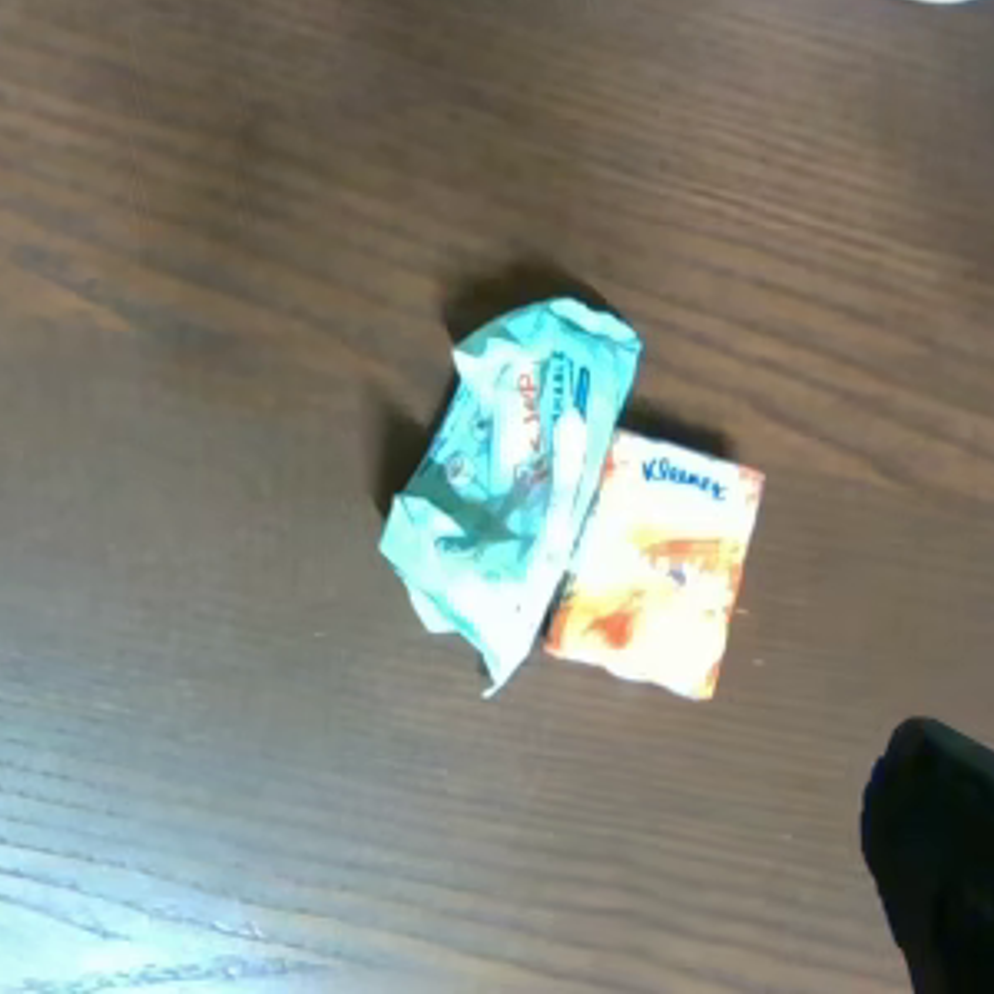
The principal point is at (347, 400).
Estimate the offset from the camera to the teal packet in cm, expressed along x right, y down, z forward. (4.2, 3.2, 31.9)
